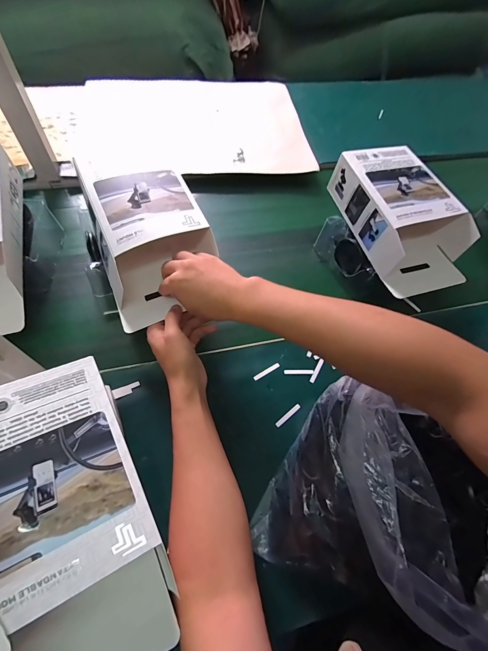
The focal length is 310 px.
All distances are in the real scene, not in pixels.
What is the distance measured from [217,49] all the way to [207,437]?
153.5cm

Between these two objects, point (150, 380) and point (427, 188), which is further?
point (427, 188)

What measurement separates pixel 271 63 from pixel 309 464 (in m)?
1.684

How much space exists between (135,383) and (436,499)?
382 millimetres

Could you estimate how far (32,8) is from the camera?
108.5 centimetres

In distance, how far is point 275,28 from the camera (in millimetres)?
1299

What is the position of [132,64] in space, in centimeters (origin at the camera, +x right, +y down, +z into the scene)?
(-45.8, -105.4, 129.5)

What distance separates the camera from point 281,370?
46.5 cm

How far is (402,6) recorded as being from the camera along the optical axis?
55.07 inches

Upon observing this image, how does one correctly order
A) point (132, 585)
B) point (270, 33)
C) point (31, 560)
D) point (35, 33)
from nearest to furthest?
point (31, 560), point (132, 585), point (35, 33), point (270, 33)

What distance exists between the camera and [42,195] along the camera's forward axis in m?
0.579

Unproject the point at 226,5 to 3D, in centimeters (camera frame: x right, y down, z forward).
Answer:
(-6.6, -118.7, 120.9)

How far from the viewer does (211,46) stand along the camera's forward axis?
1.264 meters

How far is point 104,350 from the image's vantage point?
0.453m

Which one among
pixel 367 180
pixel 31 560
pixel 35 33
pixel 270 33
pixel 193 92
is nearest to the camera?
pixel 31 560

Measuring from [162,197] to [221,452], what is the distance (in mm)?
341

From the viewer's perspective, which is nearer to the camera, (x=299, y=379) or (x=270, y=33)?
(x=299, y=379)

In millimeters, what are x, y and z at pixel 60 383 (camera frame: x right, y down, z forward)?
(-166, 53, 272)

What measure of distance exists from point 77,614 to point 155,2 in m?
1.695

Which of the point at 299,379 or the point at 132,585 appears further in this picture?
the point at 299,379

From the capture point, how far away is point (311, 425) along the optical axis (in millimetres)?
375

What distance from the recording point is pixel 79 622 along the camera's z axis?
246 millimetres

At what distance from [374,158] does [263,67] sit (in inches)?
49.17
